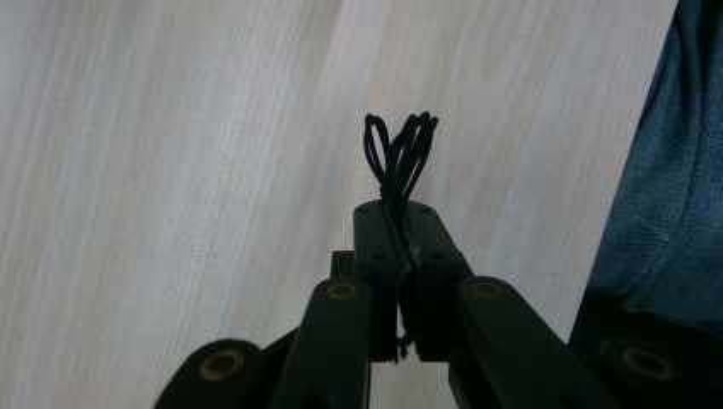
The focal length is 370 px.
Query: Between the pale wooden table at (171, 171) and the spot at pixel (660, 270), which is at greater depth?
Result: spot at pixel (660, 270)
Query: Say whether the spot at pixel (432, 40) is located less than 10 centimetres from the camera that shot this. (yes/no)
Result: no
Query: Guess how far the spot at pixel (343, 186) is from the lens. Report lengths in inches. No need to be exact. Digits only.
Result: 6
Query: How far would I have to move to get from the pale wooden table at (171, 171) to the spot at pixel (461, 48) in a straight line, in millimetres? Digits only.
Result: 121
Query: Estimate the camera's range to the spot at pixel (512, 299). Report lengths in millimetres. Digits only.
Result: 69
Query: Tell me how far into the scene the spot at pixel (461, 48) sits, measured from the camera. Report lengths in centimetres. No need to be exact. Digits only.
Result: 14
